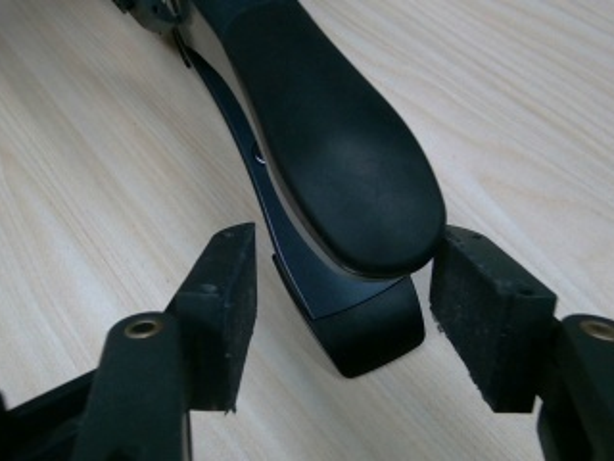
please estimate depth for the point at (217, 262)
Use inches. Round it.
Approximately 3 in
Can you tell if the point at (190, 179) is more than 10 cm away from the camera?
Yep
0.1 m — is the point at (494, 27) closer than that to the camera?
Nope
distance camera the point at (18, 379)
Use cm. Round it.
Approximately 18 cm
